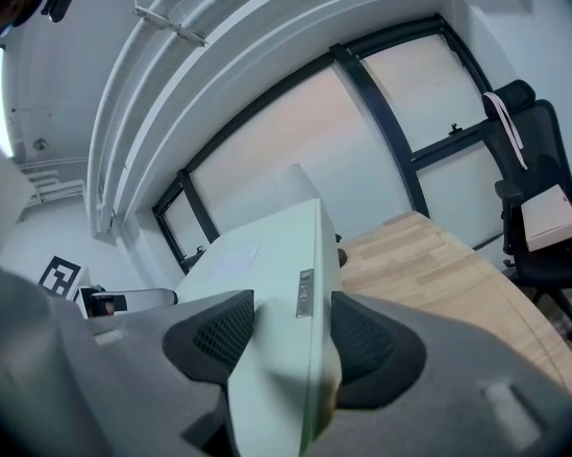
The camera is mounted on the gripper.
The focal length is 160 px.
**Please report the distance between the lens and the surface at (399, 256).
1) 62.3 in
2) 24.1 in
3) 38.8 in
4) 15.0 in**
4

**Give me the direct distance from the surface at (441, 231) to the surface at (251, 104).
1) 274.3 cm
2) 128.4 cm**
2

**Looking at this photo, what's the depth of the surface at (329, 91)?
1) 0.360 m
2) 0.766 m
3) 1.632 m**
2

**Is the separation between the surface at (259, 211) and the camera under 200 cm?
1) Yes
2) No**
1

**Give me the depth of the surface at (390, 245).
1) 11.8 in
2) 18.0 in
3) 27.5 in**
2

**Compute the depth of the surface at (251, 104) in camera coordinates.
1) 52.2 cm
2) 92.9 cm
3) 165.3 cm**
2

